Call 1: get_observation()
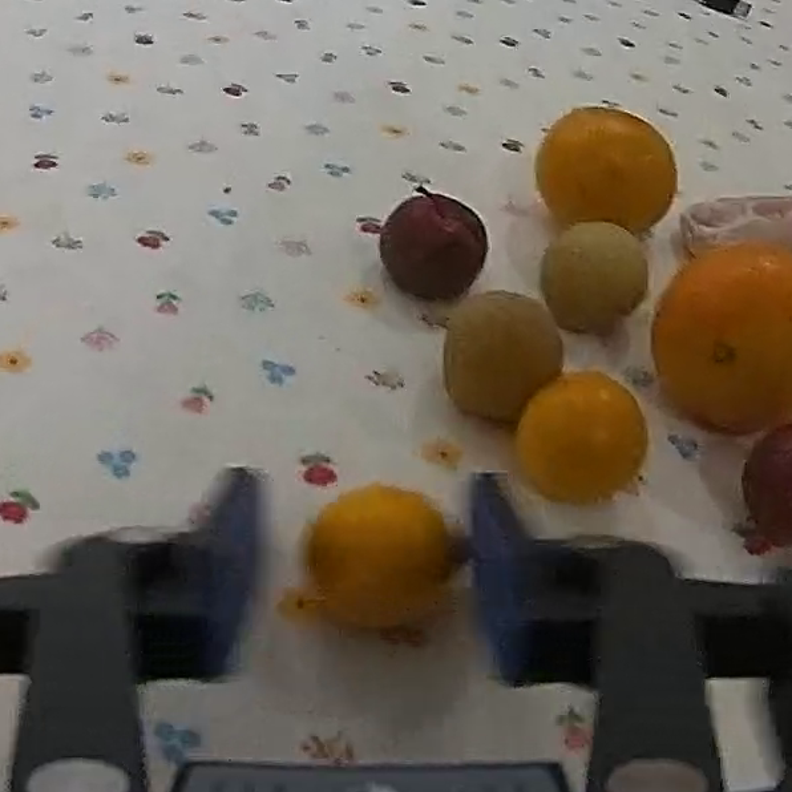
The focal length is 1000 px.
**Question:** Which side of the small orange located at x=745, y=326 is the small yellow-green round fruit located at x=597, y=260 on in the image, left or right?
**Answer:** left

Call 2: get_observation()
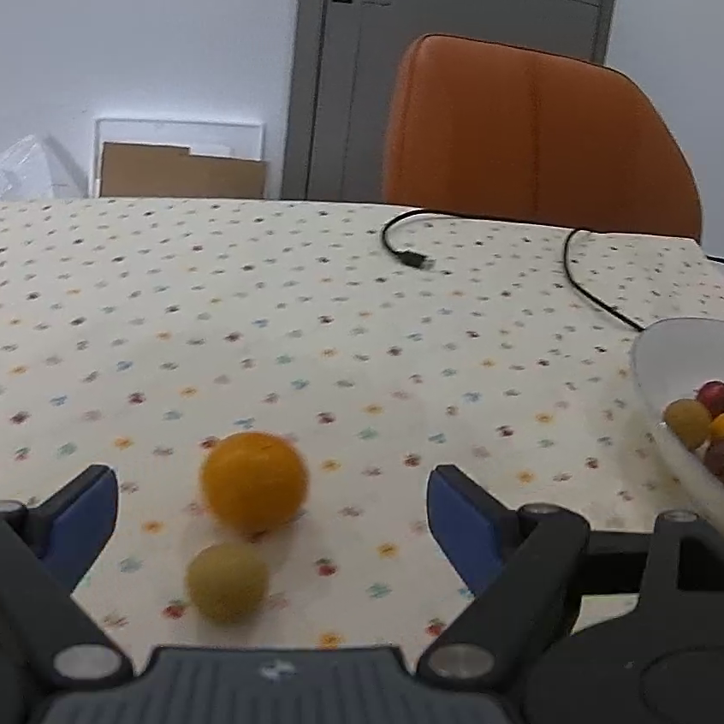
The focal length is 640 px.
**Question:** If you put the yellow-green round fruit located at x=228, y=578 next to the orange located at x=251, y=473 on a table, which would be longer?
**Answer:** the orange

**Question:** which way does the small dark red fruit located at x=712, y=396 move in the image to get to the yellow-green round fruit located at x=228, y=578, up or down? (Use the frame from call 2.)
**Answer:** down

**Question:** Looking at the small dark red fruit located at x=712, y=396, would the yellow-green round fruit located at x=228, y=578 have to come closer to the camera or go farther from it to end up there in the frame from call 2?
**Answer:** farther

